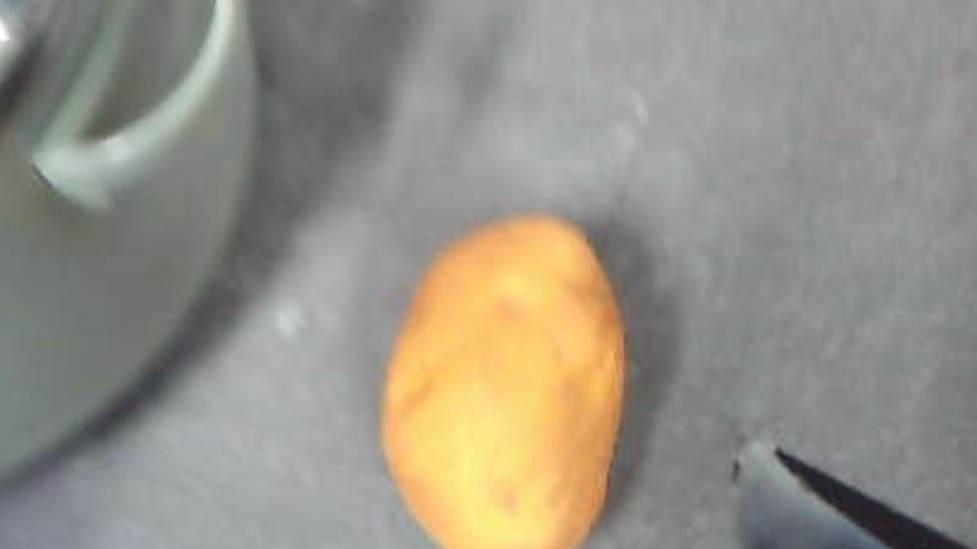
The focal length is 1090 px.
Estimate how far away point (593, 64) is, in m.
0.354
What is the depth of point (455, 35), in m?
0.371
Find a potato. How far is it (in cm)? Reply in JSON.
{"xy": [506, 393], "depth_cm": 26.9}
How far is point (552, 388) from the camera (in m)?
0.269
